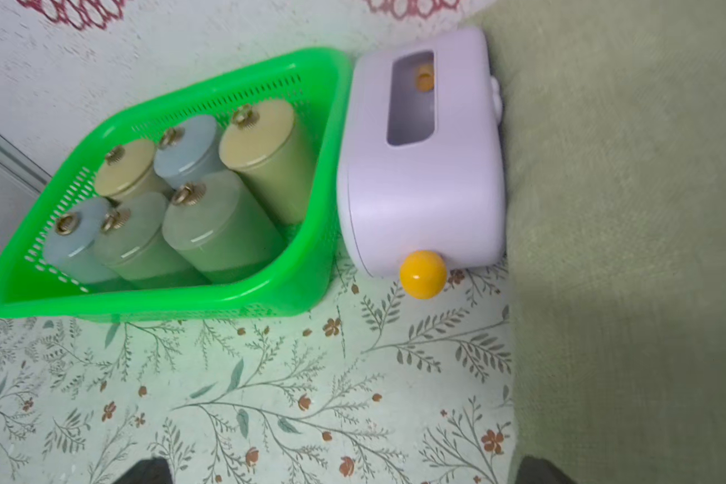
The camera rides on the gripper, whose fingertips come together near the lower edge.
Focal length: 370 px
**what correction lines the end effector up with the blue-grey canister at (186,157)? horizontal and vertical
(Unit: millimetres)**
I'd say 160 millimeters left and 15 millimeters up.

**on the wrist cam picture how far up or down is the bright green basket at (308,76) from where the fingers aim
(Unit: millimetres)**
That's 83 millimeters up, gripper frame.

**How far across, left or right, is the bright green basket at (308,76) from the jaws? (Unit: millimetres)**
Something like 38 millimeters left.

